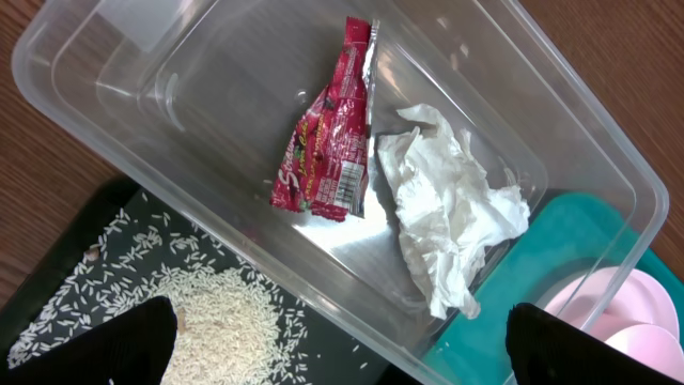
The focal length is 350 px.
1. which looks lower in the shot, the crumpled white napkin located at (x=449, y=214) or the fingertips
In the shot, the fingertips appear lower than the crumpled white napkin located at (x=449, y=214).
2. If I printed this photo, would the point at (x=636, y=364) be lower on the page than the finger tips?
Yes.
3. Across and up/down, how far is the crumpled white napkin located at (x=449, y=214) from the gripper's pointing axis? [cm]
To line the gripper up with the crumpled white napkin located at (x=449, y=214) in its own frame, it should move 8.0 cm right and 5.6 cm down.
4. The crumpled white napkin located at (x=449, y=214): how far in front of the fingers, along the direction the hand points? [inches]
The crumpled white napkin located at (x=449, y=214) is 6.1 in ahead.
